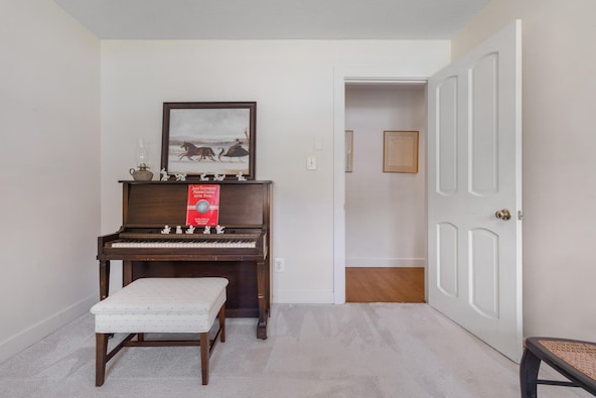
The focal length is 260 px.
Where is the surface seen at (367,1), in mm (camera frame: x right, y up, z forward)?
(485, 1377, 1817)

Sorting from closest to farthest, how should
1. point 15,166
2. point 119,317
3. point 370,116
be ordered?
point 119,317 → point 15,166 → point 370,116

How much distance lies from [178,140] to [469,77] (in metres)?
2.27

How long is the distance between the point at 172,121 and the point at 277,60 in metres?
1.05

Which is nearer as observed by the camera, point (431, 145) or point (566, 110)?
point (566, 110)

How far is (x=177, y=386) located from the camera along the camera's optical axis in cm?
133

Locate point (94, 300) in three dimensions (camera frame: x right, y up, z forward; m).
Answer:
(-1.73, -0.86, 2.18)

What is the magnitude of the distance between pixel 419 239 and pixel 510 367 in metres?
2.09

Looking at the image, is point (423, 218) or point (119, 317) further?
point (423, 218)

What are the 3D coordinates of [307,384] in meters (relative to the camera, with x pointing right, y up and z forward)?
(0.05, -0.95, 1.36)

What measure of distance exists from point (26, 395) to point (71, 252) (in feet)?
3.30

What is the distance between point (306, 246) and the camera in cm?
233

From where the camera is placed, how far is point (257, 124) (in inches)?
89.7

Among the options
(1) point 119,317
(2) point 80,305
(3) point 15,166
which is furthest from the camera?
(2) point 80,305

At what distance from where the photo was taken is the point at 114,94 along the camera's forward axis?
2.25 m

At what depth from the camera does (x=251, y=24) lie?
205cm

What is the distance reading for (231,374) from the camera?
1.42m

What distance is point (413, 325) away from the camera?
1967mm

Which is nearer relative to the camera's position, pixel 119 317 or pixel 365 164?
pixel 119 317

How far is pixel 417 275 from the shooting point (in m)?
3.21

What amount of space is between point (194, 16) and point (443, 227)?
2531 millimetres

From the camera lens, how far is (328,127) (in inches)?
90.7

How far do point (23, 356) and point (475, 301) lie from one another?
288 centimetres
